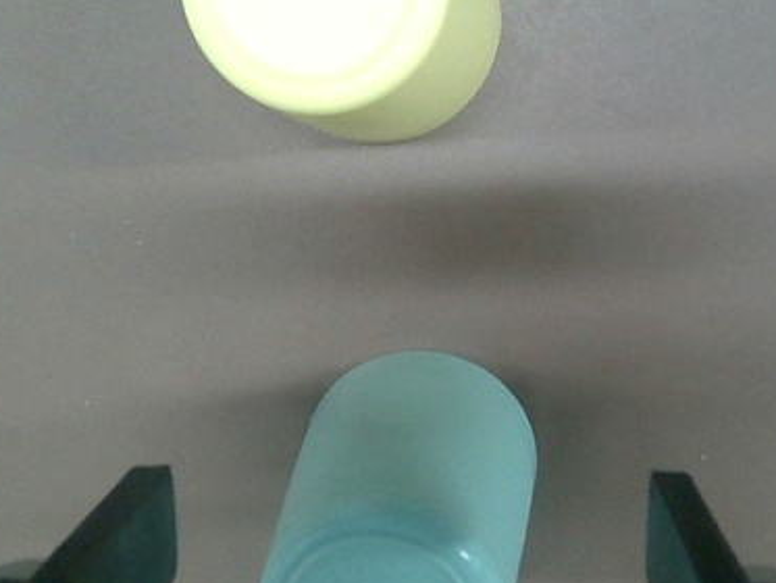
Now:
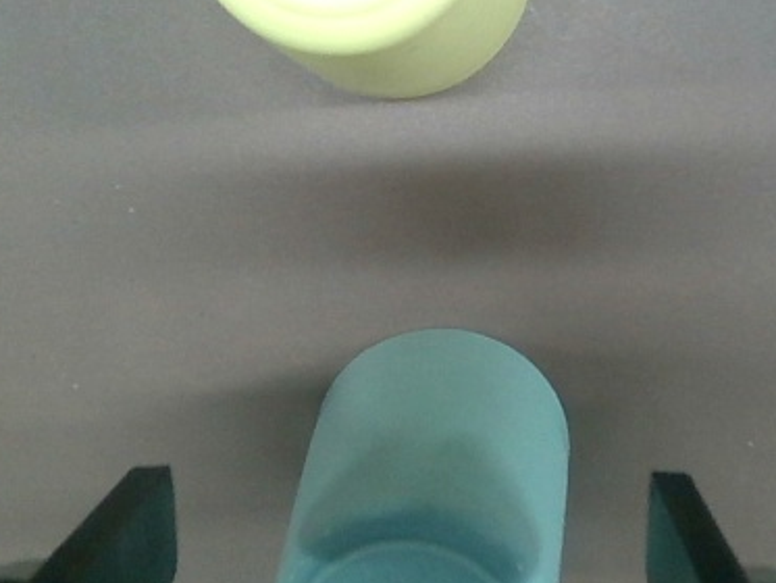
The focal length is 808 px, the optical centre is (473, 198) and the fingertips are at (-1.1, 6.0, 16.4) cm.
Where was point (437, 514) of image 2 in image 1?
[406, 514]
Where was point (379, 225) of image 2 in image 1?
[364, 256]
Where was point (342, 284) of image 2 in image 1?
[330, 308]
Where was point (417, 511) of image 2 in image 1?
[387, 511]
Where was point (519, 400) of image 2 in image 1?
[487, 416]
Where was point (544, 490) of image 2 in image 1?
[506, 495]
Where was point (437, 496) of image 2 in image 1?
[406, 499]
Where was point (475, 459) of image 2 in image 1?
[442, 467]
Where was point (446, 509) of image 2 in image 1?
[413, 510]
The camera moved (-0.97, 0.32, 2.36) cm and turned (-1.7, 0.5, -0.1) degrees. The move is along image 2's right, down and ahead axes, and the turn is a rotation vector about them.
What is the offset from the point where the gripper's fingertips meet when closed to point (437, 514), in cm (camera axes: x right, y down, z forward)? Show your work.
Match in image 1: (406, 514)
Lens distortion: small
Corrected for the turn = (406, 514) rotated by (1.7, -0.5, 0.1) degrees = (399, 487)
Disparity in x = 399 - 437 = -38 px
Pixels from centre = 399 - 473 = -74 px
Depth = (focal length * move right - pixels from centre * move ahead) / disparity = (808 * (-0.97) - (-74) * 2.36) / (-38) = (-783.76 - (-174.64)) / (-38) = -609.12 / (-38) = 16.0 cm
Right of the camera = (x - centre x) * depth / focal length = (437 - 473) * 16.0 / 808 = -0.7 cm
Down from the camera = (y - centre y) * depth / focal length = (514 - 198) * 16.0 / 808 = 6.3 cm
Offset = (right, down, depth) - fingertips = (-0.7, 6.3, 16.0) - (-1.1, 6.0, 16.4) = (0.4, 0.3, -0.4) cm
Would the fingertips close on that exact spot? yes
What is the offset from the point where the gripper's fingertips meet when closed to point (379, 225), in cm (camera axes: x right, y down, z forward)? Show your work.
Match in image 1: (364, 256)
Lens distortion: small
Corrected for the turn = (364, 256) rotated by (1.7, -0.5, 0.1) degrees = (357, 232)
Disparity in x = 357 - 379 = -22 px
Pixels from centre = 357 - 473 = -116 px
Depth = (focal length * move right - pixels from centre * move ahead) / disparity = (808 * (-0.97) - (-116) * 2.36) / (-22) = (-783.76 - (-273.76)) / (-22) = -510 / (-22) = 23.2 cm
Right of the camera = (x - centre x) * depth / focal length = (379 - 473) * 23.2 / 808 = -2.7 cm
Down from the camera = (y - centre y) * depth / focal length = (225 - 198) * 23.2 / 808 = 0.8 cm
Offset = (right, down, depth) - fingertips = (-2.7, 0.8, 23.2) - (-1.1, 6.0, 16.4) = (-1.6, -5.2, 6.8) cm
Would the fingertips close on that exact spot? no
